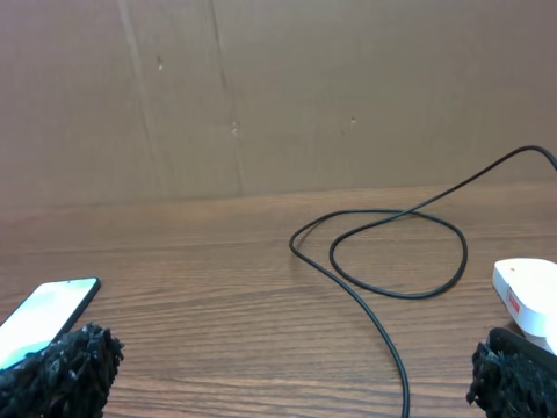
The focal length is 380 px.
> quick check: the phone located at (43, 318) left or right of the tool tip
For the phone located at (43, 318), it's left.
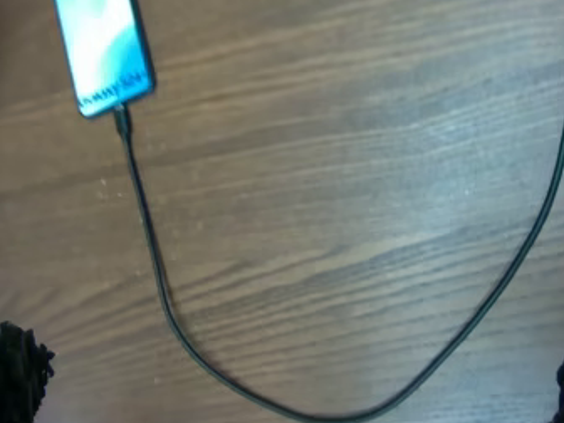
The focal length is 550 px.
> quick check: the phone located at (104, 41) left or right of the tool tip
For the phone located at (104, 41), it's left.
